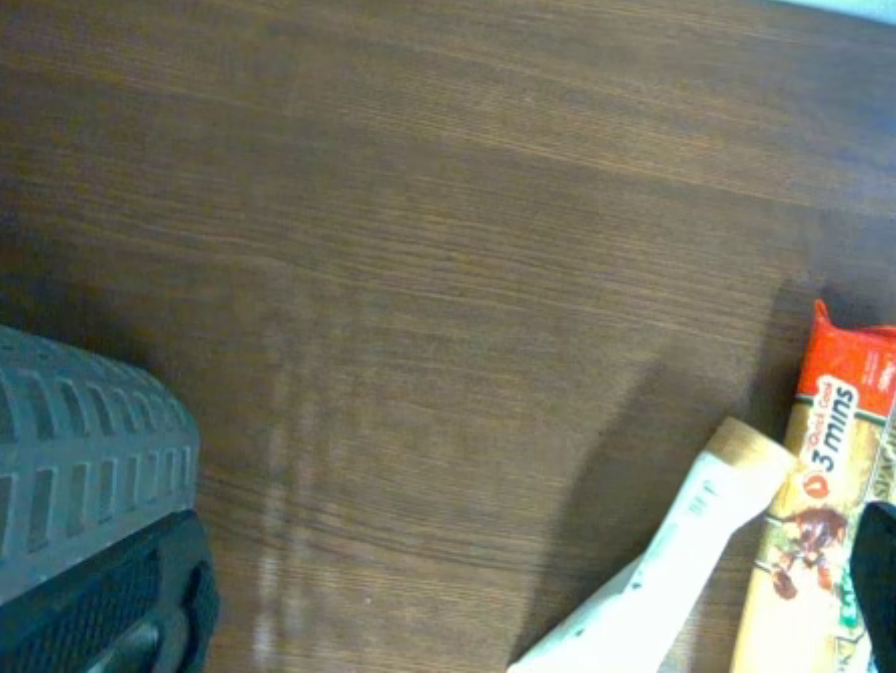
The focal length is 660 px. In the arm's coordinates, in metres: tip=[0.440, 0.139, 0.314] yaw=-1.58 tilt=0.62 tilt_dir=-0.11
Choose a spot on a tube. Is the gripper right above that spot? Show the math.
Tube: pixel (617, 633)
Going straight down, the gripper lands at: (495, 445)
Error right in the image ≈ 0.073 m
Error up in the image ≈ -0.106 m
Image right, in the arm's axes = (cos(yaw), sin(yaw)) = (cos(-1.58), sin(-1.58)) = (-0.009, -1.000)
Image up, in the arm's axes = (-sin(yaw), cos(yaw)) = (1.000, -0.009)
Move = error right × image right + error up × image up = 0.073 × (-0.009, -1.000) + (-0.106) × (1.000, -0.009) = (-0.107, -0.072) m
New position = tip + move = (0.440, 0.139) + (-0.107, -0.072) = (0.333, 0.067) m
Distance to move = √((-0.107)² + (-0.072)²) = 0.129 m
Lined up (within 0.02 m)? 0.129 ≥ 0.02, so no
